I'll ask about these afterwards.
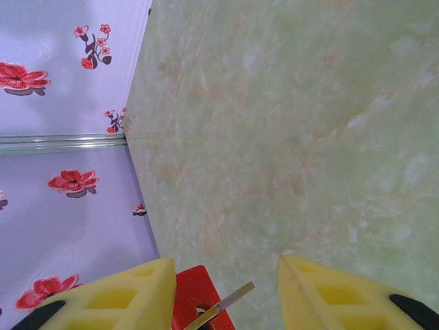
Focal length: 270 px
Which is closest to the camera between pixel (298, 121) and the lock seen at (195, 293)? lock seen at (195, 293)
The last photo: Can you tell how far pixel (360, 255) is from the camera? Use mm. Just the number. 219
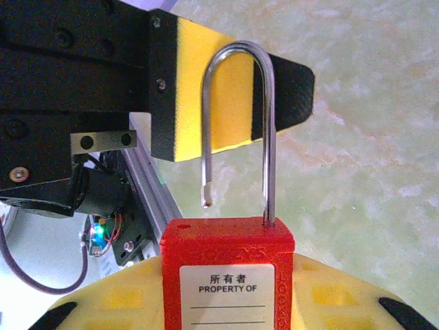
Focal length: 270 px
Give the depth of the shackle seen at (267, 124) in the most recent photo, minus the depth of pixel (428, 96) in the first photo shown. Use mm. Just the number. -90
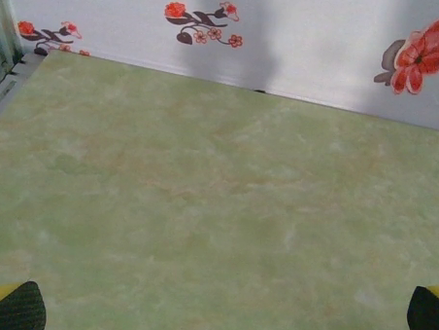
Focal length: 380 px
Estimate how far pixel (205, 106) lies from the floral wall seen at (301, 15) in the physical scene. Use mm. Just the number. 183
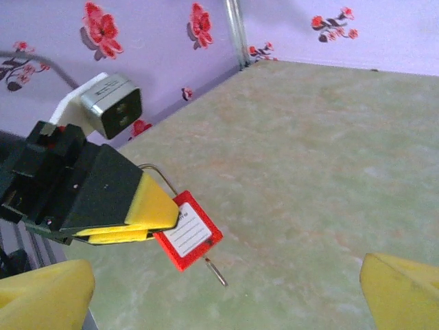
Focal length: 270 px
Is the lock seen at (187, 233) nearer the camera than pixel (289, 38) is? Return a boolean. true
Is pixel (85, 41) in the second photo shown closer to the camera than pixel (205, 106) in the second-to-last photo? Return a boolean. true
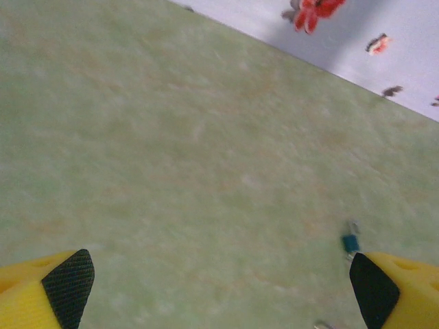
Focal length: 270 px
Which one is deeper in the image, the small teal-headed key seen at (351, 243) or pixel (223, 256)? small teal-headed key seen at (351, 243)
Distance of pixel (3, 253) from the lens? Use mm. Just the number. 252
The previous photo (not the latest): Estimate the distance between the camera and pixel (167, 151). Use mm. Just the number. 565
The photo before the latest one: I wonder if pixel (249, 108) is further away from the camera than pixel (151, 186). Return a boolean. true
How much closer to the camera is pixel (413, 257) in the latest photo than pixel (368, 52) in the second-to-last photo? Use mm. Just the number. 128
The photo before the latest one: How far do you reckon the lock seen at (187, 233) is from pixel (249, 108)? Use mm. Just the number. 472
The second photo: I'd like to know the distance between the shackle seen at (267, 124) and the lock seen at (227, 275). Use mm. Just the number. 45
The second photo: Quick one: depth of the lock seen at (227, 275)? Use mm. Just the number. 75
